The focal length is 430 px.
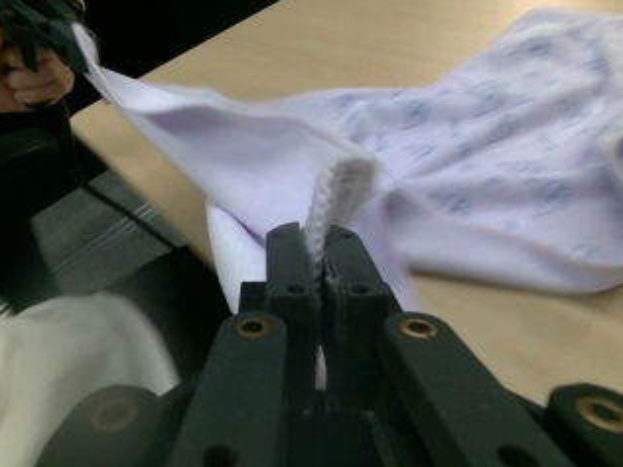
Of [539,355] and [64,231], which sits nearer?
[539,355]

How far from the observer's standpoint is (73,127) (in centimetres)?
55.7

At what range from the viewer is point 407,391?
0.06 meters

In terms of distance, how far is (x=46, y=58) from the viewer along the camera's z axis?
32.6 centimetres

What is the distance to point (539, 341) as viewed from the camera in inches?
9.27

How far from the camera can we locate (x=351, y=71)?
19.39 inches

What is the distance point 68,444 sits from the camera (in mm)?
47

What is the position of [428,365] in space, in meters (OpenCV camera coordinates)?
(0.017, 0.019, 0.063)

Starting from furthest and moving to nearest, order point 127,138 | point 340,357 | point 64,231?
1. point 64,231
2. point 127,138
3. point 340,357

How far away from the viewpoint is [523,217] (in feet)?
0.95

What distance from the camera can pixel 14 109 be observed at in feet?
1.19

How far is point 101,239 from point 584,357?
1.57 metres

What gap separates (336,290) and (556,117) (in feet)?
1.16

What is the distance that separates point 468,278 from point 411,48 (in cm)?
33.0

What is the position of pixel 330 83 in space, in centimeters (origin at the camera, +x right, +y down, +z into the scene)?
(2.0, -16.9, 48.6)

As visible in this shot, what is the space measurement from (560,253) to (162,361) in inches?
10.84

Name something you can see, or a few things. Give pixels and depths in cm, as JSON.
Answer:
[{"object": "towel", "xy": [493, 164], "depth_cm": 33.3}]

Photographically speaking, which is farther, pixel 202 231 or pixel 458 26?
pixel 458 26
